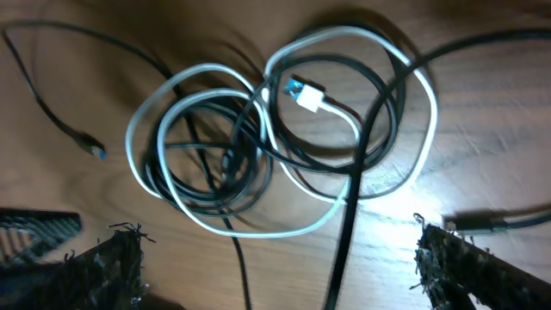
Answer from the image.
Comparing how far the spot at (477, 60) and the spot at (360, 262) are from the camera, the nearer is the spot at (477, 60).
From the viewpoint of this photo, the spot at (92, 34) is 25.6cm away.
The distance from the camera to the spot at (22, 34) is 30.2cm.
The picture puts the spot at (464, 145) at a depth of 15.9cm.
